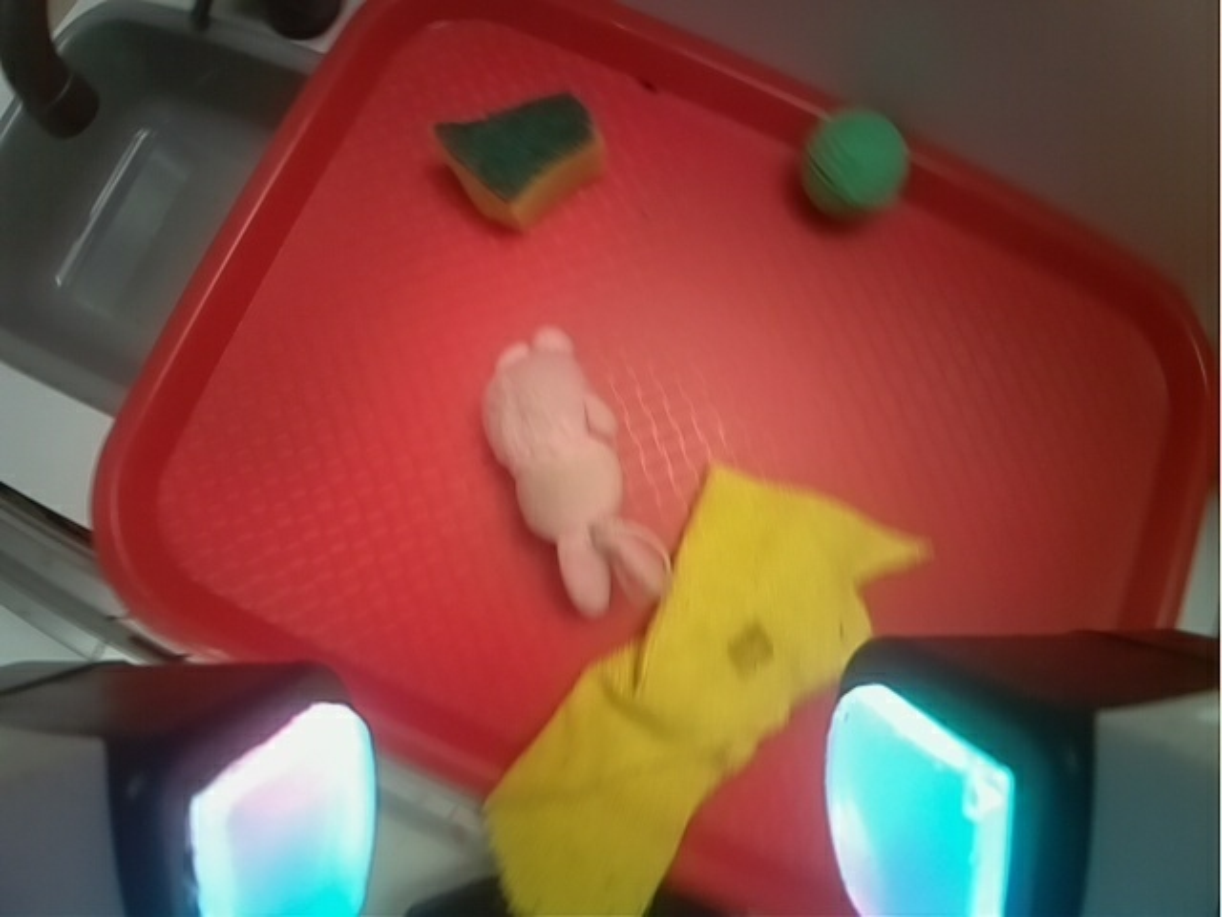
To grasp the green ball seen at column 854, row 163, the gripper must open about 4.4 centimetres.
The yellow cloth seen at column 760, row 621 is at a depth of 24.4 centimetres.
